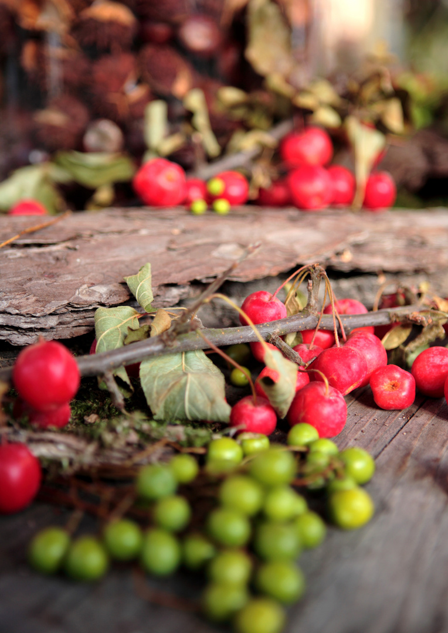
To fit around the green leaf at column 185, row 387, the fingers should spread 32 millimeters.
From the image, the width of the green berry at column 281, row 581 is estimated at 12 millimeters.
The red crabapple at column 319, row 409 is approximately 19 millimeters in width.
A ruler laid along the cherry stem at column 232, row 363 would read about 30 millimeters.
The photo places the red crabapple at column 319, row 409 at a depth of 211 millimeters.
